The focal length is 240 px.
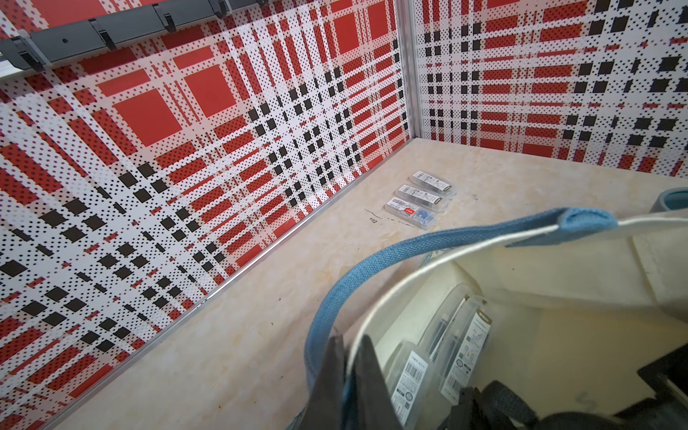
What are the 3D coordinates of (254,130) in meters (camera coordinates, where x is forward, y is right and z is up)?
(0.559, -0.214, 0.177)

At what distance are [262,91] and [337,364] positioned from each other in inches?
23.06

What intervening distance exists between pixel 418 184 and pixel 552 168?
29.6 centimetres

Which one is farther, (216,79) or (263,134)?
(263,134)

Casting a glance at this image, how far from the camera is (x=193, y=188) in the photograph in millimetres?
515

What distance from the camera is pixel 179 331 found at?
0.52 meters

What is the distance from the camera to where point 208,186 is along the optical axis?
534mm

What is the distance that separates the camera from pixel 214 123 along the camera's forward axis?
50.2 centimetres

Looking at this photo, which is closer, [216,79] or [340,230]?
[216,79]

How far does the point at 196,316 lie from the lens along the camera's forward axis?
0.53 m

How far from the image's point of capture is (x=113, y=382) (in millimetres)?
466

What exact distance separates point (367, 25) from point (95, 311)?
2.876ft

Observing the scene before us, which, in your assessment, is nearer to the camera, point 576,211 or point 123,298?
point 576,211

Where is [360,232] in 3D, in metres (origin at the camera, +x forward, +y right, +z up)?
(0.577, 0.033, -0.045)

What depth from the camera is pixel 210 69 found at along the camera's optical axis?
0.47 m

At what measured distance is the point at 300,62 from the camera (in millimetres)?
578

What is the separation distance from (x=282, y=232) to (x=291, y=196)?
102 millimetres

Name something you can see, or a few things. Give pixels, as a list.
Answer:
- blue strap handle [372, 268]
